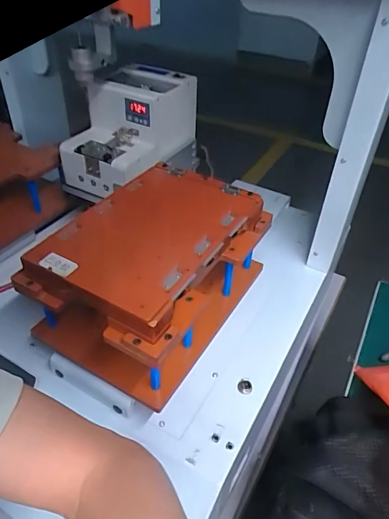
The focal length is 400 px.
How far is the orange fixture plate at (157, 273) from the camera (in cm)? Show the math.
Edges: (212, 177), (77, 365)
Actual size ≈ 28.8 cm
Apparent size = √((212 - 77)² + (365 - 177)²) = 231 px
Distance = focal length × actual size / apparent size = 400 × 28.8 / 231 = 49.9 cm
